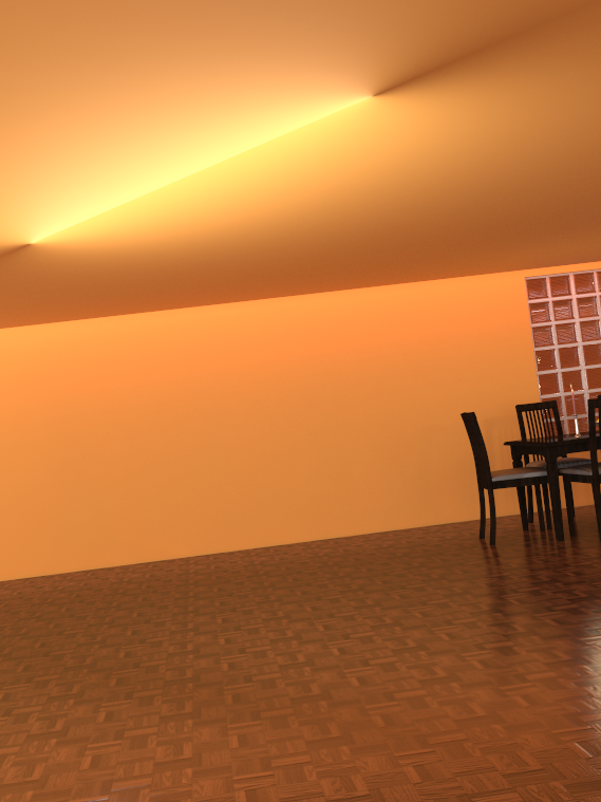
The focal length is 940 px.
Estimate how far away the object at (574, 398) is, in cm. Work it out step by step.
Opposite edges: (571, 384), (576, 436)
Actual span ~ 31.4 cm
Span in pixels = sqrt((576 - 571)**2 + (436 - 384)**2) = 52 px
Distance = focal length * actual span / span in pixels = 940 * 31.4 / 52 = 567.6 cm
